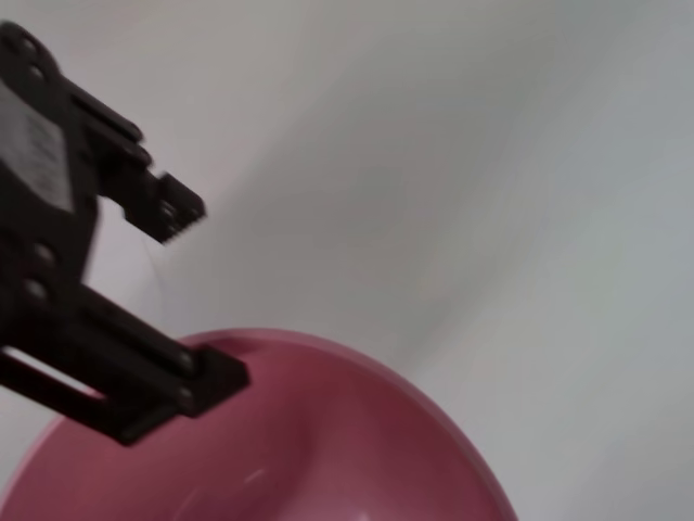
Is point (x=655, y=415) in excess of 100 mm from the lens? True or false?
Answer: True
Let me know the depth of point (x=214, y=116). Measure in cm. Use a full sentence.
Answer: The estimated depth of point (x=214, y=116) from the camera is 36.3 cm.
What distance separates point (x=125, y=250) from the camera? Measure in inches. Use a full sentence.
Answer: Point (x=125, y=250) has a depth from the camera of 14.0 in.
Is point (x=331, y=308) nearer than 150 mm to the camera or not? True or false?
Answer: False
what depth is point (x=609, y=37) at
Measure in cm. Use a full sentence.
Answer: Point (x=609, y=37) sits 34.3 cm from the camera.
